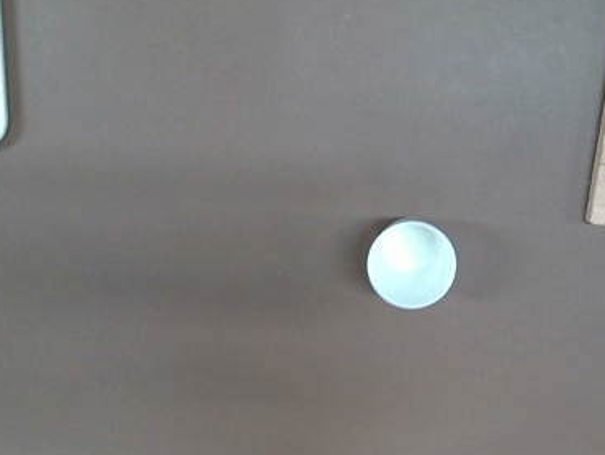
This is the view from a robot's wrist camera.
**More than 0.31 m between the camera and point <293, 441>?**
yes

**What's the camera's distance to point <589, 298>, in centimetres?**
about 60.6 cm

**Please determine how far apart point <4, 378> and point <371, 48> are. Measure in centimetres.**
about 53.2 cm

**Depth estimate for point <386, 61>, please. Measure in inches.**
about 23.3 in

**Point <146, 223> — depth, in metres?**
about 0.653 m

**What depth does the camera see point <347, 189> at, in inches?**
about 24.4 in

